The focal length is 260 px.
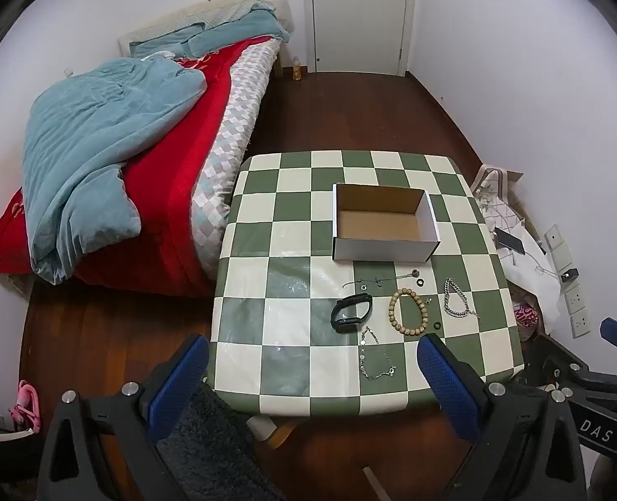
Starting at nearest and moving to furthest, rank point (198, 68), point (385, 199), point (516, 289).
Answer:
1. point (385, 199)
2. point (516, 289)
3. point (198, 68)

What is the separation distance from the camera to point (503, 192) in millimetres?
831

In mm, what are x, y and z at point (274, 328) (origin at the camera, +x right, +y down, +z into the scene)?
(-55, 127, 397)

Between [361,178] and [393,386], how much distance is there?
439mm

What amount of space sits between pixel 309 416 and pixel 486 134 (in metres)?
1.528

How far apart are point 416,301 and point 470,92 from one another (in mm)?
1485

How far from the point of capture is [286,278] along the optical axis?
443 millimetres

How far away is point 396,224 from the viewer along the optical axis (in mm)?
490

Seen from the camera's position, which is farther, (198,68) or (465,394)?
(198,68)

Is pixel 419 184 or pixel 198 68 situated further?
pixel 198 68

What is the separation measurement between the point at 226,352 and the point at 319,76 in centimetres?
237.2

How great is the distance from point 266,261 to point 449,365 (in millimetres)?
407

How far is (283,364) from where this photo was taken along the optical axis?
36.6 cm

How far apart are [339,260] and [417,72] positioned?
227.6 centimetres

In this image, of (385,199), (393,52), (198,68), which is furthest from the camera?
(393,52)

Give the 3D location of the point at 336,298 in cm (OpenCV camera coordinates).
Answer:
(4.7, 8.0, 42.0)

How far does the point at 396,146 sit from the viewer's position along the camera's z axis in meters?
1.338

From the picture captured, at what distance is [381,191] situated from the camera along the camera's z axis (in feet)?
1.514

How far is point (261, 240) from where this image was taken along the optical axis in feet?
1.599

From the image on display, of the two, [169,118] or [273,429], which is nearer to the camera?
[273,429]

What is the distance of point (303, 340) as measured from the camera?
1.264 ft

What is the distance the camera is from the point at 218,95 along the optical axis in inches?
30.43

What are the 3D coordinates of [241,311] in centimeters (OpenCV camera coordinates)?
(-11.4, 10.4, 41.3)
